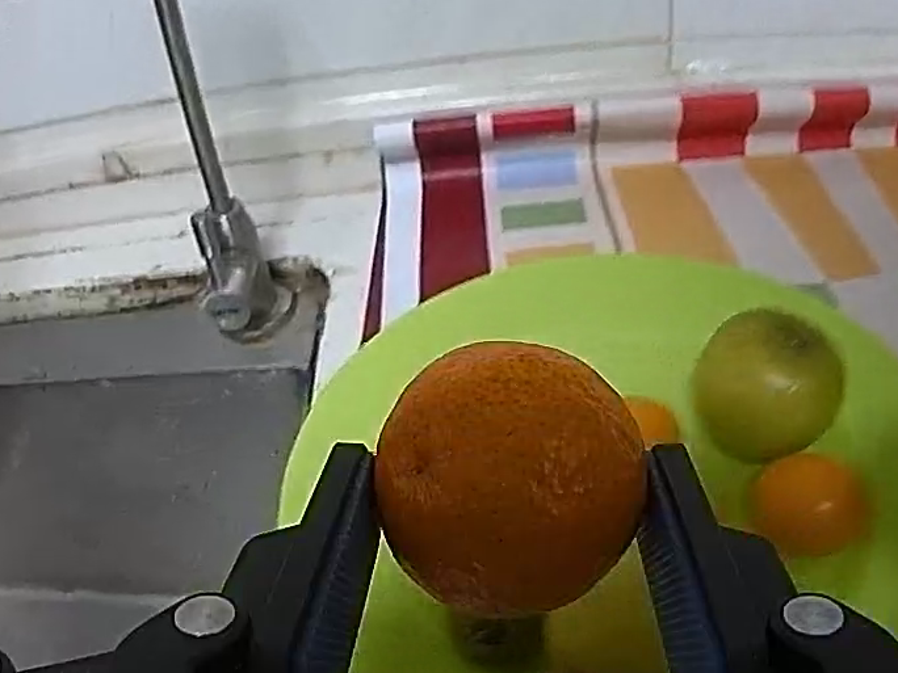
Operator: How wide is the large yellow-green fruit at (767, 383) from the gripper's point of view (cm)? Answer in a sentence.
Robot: A gripper closing on the large yellow-green fruit at (767, 383) needs an opening of about 4.9 centimeters.
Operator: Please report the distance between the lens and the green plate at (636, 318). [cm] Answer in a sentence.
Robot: In camera coordinates, the green plate at (636, 318) has a depth of 30.9 centimeters.
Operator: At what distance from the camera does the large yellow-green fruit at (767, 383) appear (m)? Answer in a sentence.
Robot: The large yellow-green fruit at (767, 383) lies at roughly 0.234 meters from the camera.
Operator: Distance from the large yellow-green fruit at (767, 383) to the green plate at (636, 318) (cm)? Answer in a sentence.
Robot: A straight line from the green plate at (636, 318) to the large yellow-green fruit at (767, 383) would be 8.2 centimeters long.
